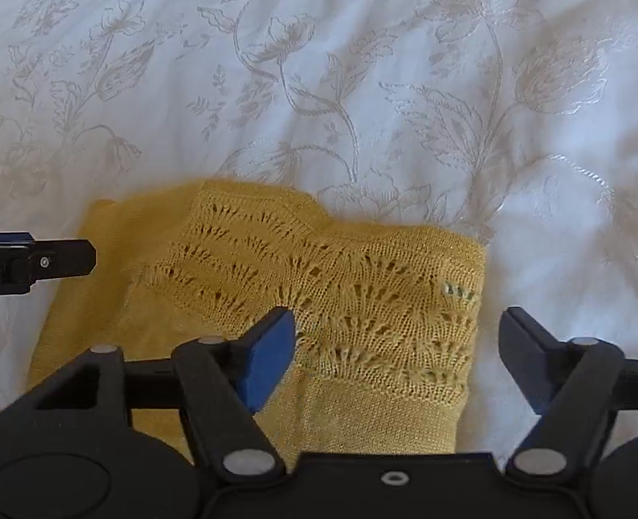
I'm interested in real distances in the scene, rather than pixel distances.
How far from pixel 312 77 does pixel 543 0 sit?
0.15 metres

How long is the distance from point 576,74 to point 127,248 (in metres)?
0.25

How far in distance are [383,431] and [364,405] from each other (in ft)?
0.04

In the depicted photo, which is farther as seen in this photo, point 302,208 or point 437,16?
point 437,16

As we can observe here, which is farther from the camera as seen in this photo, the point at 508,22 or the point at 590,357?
the point at 508,22

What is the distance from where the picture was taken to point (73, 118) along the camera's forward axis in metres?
0.36

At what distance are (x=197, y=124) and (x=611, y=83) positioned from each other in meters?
0.24

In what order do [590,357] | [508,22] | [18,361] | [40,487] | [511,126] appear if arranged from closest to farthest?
[40,487] → [590,357] → [511,126] → [508,22] → [18,361]

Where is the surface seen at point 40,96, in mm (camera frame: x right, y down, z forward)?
(-272, -143, 399)

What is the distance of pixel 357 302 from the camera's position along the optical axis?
19.1 cm

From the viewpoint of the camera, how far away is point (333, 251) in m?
0.20

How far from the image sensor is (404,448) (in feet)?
0.55

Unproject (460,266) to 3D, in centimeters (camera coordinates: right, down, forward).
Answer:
(5.5, 0.3, 18.8)

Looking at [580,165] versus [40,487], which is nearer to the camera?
[40,487]

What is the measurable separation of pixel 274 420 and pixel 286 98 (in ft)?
0.60

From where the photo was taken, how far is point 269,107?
0.921 feet

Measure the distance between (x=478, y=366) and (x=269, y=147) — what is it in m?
0.16

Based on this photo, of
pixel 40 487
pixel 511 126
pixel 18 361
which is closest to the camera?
pixel 40 487

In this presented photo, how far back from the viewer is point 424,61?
10.14 inches

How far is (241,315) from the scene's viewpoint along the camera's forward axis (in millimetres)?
205

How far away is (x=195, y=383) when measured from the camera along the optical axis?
8.5 cm

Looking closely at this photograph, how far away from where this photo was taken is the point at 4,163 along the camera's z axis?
0.37 m

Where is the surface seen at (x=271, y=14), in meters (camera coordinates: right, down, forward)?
(-0.039, -0.172, 0.321)
